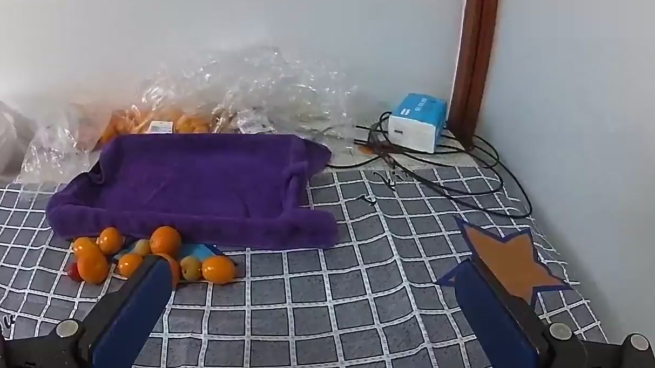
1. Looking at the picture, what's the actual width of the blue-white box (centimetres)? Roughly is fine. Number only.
9
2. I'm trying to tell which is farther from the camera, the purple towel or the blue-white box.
blue-white box
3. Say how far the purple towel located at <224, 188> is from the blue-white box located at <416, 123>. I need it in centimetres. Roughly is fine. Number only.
34
